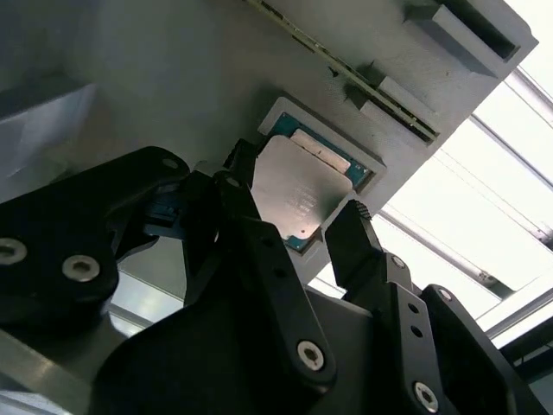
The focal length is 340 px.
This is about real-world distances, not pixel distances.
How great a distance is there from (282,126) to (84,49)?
0.09 m

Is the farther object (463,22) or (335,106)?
(335,106)

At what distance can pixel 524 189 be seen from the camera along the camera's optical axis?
17.3 centimetres

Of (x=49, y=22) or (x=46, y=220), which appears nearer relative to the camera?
(x=46, y=220)

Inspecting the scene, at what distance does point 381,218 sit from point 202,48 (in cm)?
11.9

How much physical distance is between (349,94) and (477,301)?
158 mm

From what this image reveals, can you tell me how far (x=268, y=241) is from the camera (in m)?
0.09

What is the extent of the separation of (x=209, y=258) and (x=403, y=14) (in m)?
0.12

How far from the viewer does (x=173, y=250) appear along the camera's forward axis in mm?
188

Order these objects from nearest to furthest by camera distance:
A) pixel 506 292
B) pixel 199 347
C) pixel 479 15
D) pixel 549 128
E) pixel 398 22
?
pixel 199 347
pixel 479 15
pixel 398 22
pixel 549 128
pixel 506 292

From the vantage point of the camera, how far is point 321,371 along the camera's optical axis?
0.202 feet

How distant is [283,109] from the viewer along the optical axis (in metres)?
0.14

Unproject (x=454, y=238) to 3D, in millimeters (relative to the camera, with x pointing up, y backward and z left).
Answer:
(-18, -189, -99)

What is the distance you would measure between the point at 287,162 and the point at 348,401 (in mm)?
98

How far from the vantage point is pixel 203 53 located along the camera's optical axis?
0.453 feet

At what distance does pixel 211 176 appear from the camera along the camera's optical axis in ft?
0.40

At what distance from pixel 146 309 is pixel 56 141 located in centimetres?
12.4

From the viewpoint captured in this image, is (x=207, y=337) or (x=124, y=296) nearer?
(x=207, y=337)

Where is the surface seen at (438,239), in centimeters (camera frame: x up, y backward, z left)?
(-1.9, -18.9, -9.1)

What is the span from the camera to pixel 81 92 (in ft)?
0.46

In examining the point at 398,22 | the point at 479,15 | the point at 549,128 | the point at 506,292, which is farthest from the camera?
the point at 506,292

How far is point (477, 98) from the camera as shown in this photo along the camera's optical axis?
144 mm

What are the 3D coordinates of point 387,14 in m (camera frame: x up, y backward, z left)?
(0.073, -0.130, -0.043)
